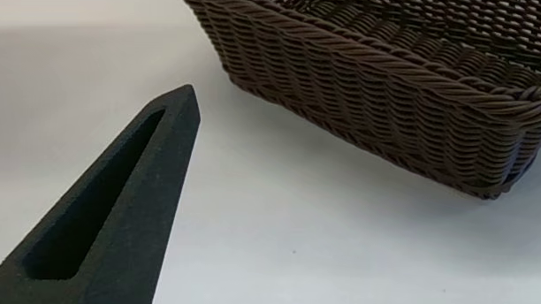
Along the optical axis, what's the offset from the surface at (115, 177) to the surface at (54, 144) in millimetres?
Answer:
329
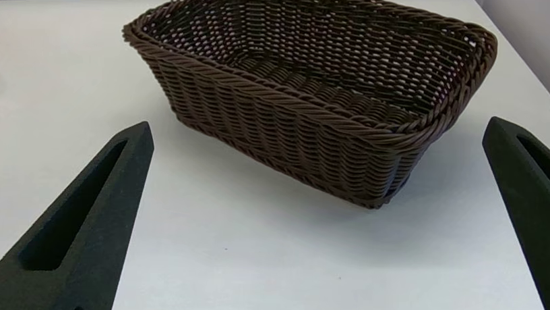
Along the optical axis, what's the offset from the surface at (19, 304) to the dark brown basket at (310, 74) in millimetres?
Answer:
422
